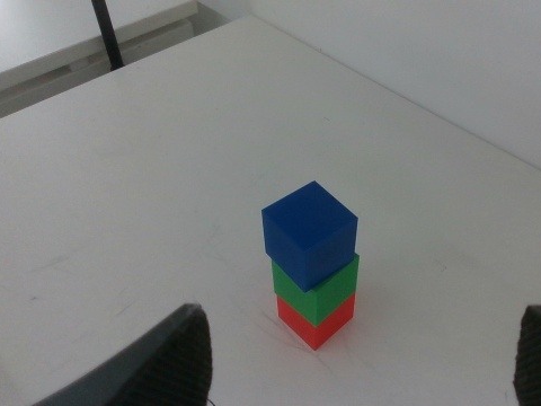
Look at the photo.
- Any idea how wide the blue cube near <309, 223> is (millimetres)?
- 71 millimetres
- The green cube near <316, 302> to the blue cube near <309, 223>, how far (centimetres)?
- 6.8 centimetres
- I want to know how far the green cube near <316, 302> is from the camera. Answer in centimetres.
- 39.8 centimetres
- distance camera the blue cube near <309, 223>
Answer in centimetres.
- 37.1 centimetres
